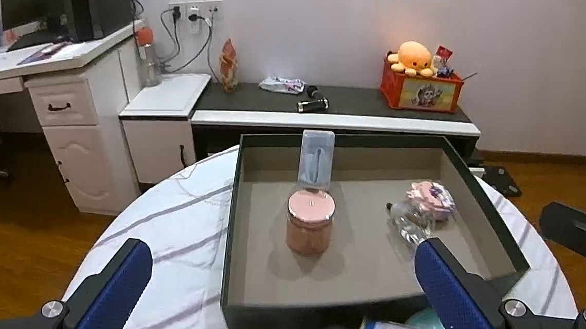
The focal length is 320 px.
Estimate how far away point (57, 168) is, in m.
1.498
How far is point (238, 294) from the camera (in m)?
0.268
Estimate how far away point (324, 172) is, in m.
0.313
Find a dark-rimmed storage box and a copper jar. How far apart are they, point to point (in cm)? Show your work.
Dark-rimmed storage box: at (275, 290), depth ≈ 27.6 cm
Copper jar: at (309, 208), depth ≈ 29.4 cm
Offset in the image plane ≈ 8.2 cm
Depth offset = 29.4 - 27.6 = 1.8 cm
Total distance = √(offset in the image plane² + depth offset²) = √(8.2² + 1.8²) = 8.4 cm
